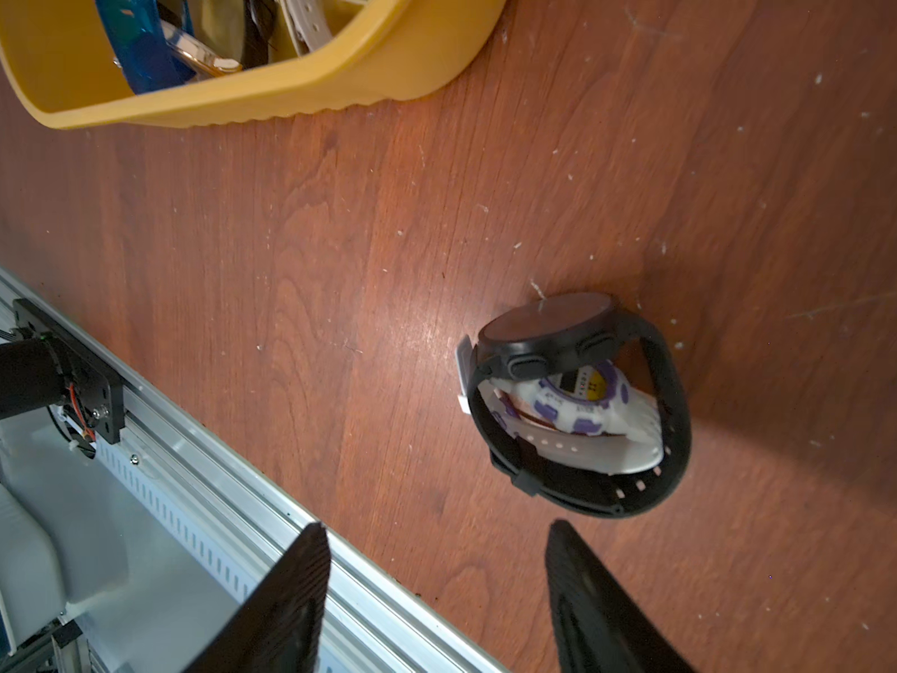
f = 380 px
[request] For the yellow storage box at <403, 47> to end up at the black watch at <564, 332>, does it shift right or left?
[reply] right
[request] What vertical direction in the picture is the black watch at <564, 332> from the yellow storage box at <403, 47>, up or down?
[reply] down
